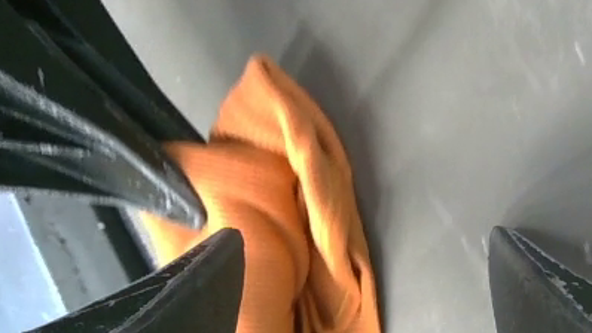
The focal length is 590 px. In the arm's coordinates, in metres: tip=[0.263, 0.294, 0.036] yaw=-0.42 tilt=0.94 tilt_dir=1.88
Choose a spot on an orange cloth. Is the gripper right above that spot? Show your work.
Orange cloth: at (269, 176)
Where the gripper would land: (426, 218)
Offset right in the image ≈ -0.041 m
Offset up in the image ≈ 0.009 m
Image right, in the arm's axes = (cos(yaw), sin(yaw)) = (cos(-0.42), sin(-0.42)) = (0.913, -0.408)
Image up, in the arm's axes = (-sin(yaw), cos(yaw)) = (0.408, 0.913)
Move = offset right × image right + offset up × image up = -0.041 × (0.913, -0.408) + 0.009 × (0.408, 0.913) = (-0.034, 0.025) m
Target = tip + move = (0.263, 0.294) + (-0.034, 0.025) = (0.229, 0.319) m
Length of the move = √((-0.034)² + 0.025²) = 0.042 m
Lined up (within 0.02 m)? 0.042 ≥ 0.02, so no
